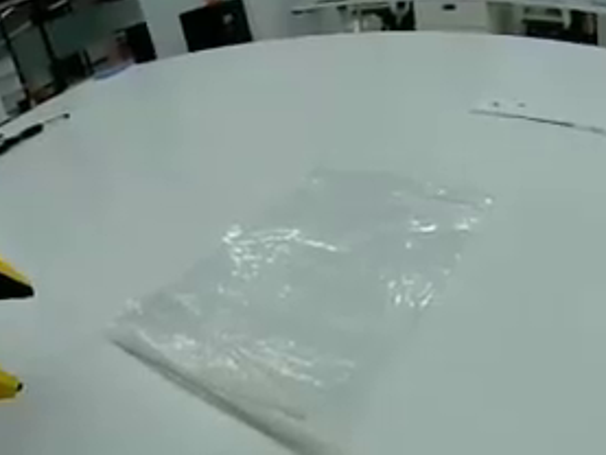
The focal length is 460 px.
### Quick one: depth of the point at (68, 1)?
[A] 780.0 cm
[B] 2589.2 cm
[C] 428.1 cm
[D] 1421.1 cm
[C] 428.1 cm

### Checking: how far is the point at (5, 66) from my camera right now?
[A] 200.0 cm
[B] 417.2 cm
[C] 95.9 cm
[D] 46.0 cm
[B] 417.2 cm

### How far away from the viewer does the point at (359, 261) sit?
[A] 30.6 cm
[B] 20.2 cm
[A] 30.6 cm

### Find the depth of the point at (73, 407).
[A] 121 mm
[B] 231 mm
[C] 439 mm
[B] 231 mm

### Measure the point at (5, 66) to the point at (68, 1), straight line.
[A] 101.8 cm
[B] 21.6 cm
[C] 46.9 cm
[A] 101.8 cm

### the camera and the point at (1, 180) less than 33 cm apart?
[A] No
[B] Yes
[A] No

